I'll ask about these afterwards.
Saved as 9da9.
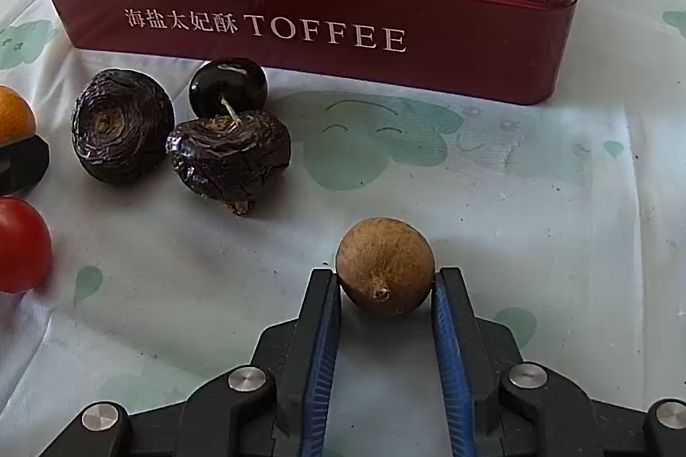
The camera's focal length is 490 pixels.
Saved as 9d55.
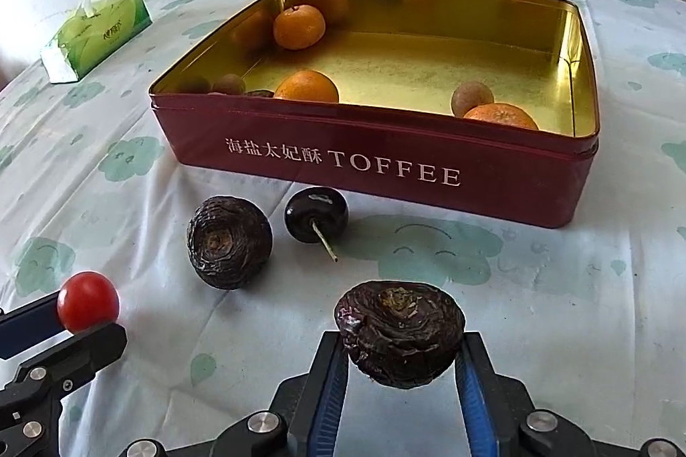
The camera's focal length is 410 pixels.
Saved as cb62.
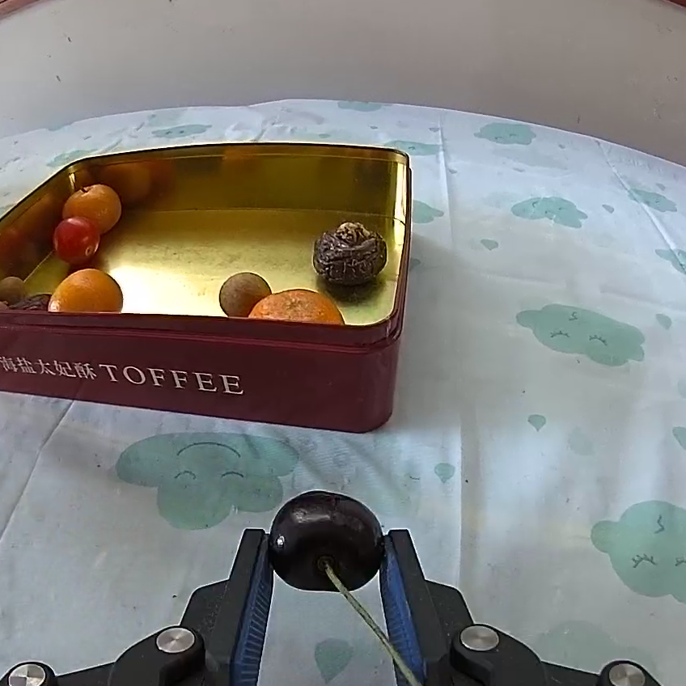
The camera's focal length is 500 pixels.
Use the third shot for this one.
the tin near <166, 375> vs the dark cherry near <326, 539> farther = tin
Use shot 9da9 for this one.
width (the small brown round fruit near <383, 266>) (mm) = 25
